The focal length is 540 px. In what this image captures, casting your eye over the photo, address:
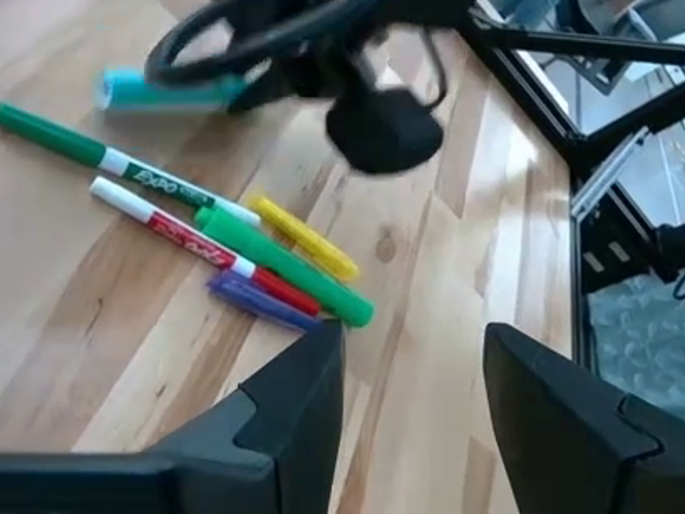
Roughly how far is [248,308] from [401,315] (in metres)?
0.126

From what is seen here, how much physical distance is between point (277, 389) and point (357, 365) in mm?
267

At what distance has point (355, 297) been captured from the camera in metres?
0.341

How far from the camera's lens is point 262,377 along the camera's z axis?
7.9cm

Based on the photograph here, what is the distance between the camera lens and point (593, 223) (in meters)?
0.794

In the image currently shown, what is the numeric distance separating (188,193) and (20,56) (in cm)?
10.1

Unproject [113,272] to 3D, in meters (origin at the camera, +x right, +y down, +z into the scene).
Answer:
(-0.107, 0.007, 0.260)

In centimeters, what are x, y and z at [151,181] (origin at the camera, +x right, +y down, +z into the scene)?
(-9.8, -3.9, 28.7)

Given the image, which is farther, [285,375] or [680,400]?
[680,400]

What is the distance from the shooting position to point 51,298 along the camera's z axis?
23.7cm

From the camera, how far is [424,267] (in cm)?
42.6

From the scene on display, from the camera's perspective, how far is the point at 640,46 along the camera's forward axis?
0.622 meters

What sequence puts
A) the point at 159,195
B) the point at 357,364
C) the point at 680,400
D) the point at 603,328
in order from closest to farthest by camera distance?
the point at 159,195 → the point at 357,364 → the point at 680,400 → the point at 603,328

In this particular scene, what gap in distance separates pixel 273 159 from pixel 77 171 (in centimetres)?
12.6

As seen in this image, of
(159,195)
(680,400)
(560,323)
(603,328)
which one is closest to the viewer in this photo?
(159,195)

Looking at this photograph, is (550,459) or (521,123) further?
(521,123)

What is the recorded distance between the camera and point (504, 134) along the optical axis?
2.104 ft

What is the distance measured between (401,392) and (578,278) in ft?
1.195

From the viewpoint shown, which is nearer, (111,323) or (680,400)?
(111,323)

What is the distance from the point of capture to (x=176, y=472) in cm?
3.5

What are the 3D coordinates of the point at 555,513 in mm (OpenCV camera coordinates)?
(30, 37, 76)

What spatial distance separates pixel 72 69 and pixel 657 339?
104.97 inches

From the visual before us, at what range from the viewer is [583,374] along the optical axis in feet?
0.263
